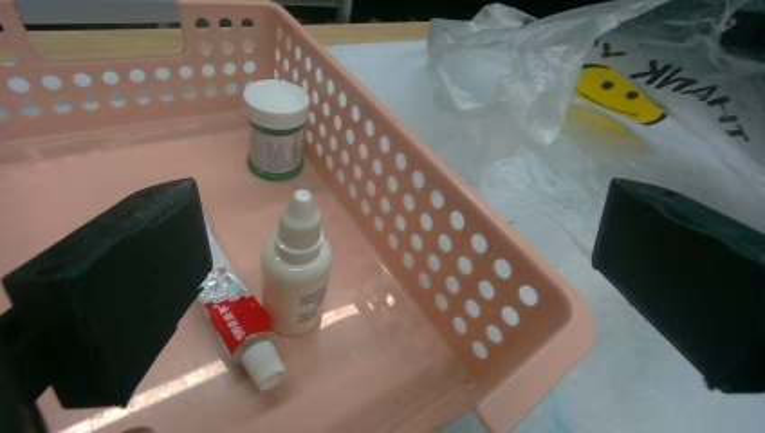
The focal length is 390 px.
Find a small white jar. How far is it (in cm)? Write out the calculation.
Position in the image: (276, 100)
Endpoints: (276, 80), (276, 179)
Size in pixels = 179 − 80 = 99 px
Real size ≈ 6.4 cm
Distance from the camera = focal length × real size / size in pixels = 390 × 6.4 / 99 = 25.2 cm
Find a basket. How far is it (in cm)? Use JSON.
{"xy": [455, 332], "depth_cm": 20.3}
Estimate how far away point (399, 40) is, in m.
0.476
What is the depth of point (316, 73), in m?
0.248
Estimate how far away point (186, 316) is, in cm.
19.3
